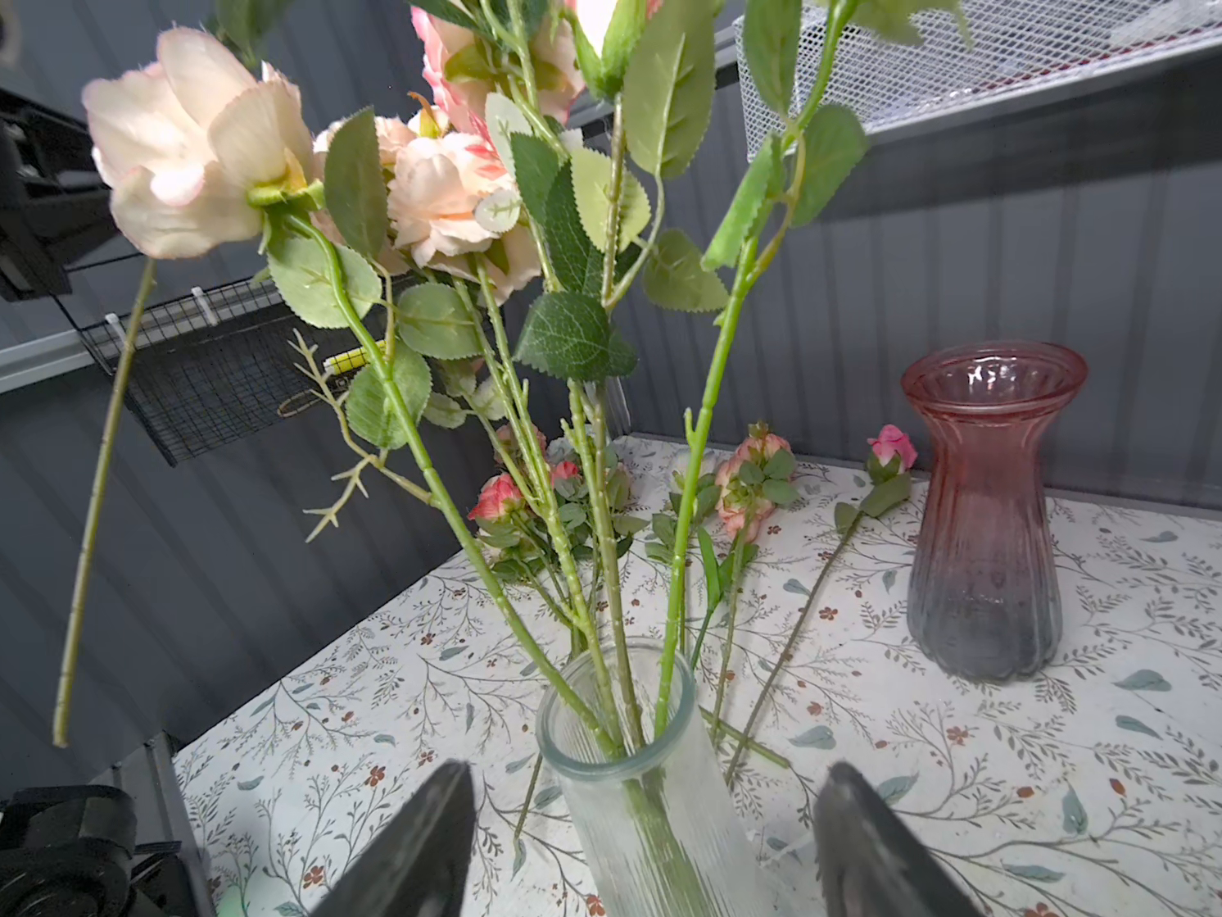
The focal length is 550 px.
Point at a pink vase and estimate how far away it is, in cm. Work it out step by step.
Location: (972, 599)
Edges: (964, 675), (998, 342)
Span in pixels = √((998 − 964)² + (675 − 342)²) = 335 px
Real span ≈ 22.3 cm
Depth = focal length × real span ÷ span in pixels = 550 × 22.3 ÷ 335 = 36.6 cm
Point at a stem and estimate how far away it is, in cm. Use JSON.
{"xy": [819, 582], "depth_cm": 52.8}
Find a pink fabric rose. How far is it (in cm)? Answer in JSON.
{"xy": [497, 497], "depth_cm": 72.8}
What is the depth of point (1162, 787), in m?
0.32
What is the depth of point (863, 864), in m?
0.08
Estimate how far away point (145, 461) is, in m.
0.58
